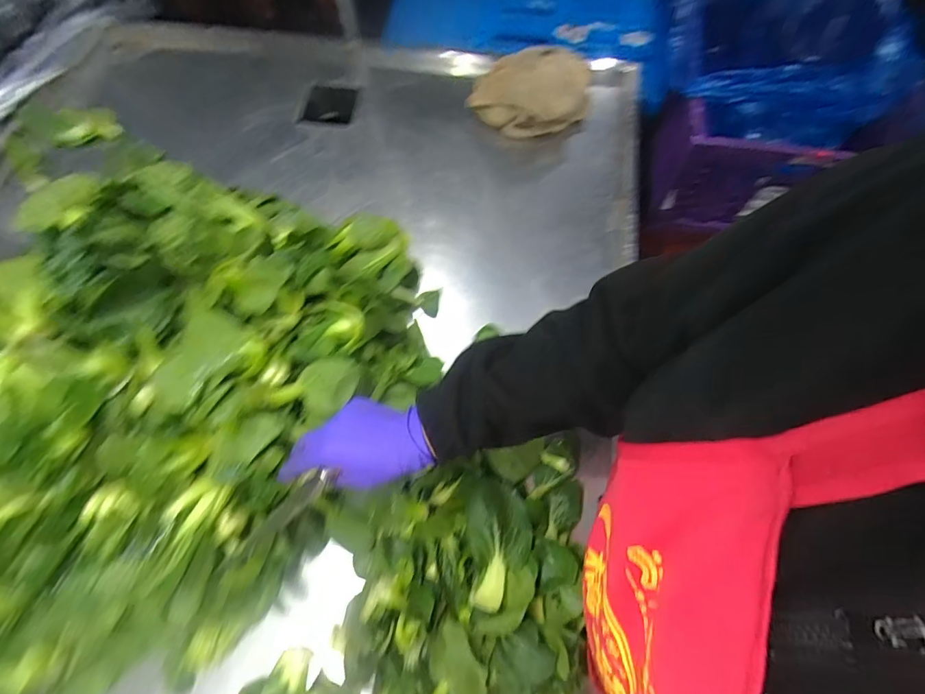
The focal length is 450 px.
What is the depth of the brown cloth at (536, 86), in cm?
81.4
